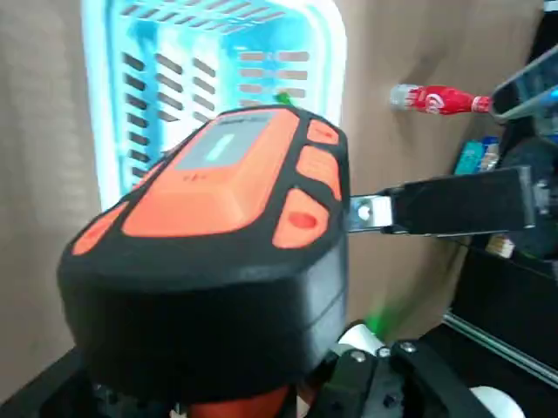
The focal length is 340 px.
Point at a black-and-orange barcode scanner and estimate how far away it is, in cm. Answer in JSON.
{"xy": [202, 287], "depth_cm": 5.5}
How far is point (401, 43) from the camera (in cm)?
66.1
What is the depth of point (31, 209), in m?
0.375
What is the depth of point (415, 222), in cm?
20.0
